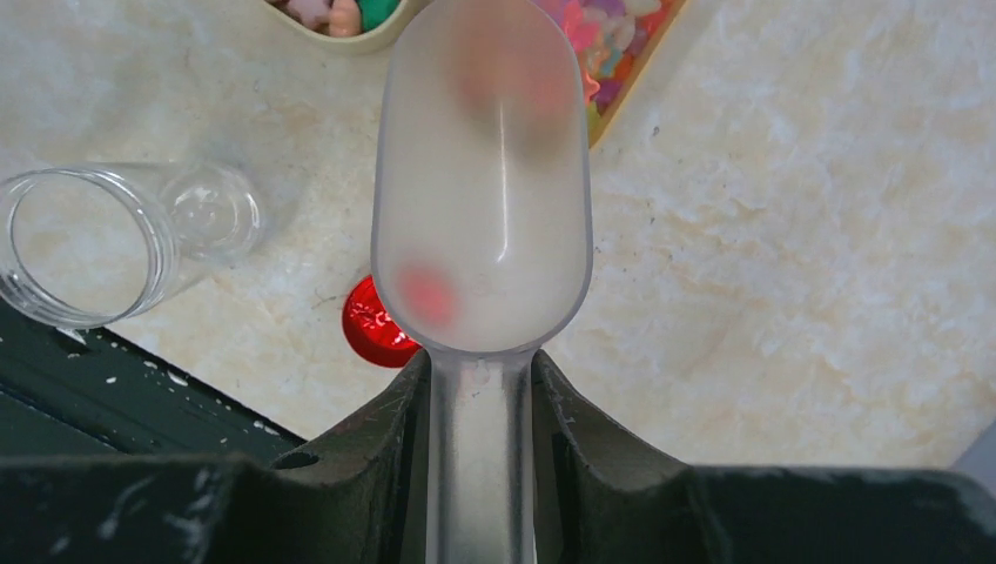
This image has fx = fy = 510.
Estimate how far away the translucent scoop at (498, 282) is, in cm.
13.3
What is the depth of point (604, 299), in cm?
34.6
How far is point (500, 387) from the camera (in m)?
0.123
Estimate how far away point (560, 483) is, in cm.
7.1
